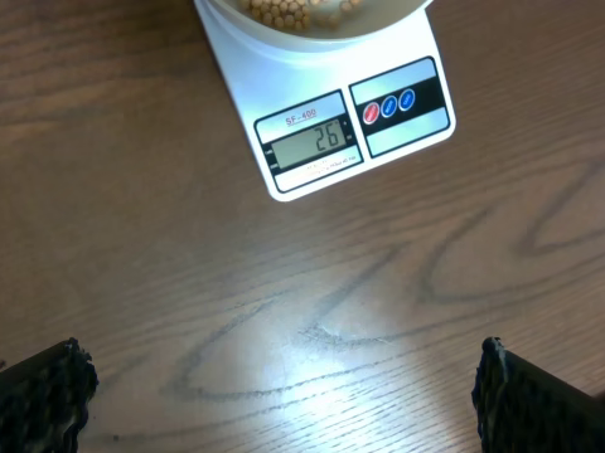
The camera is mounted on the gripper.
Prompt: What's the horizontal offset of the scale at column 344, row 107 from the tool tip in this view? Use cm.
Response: 4.0 centimeters right

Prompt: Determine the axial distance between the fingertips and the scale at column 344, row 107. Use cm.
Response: ~22.8 centimeters

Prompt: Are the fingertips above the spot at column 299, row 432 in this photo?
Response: yes

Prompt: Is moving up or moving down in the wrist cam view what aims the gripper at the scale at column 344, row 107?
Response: up

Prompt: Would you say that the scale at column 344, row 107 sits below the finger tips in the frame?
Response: no

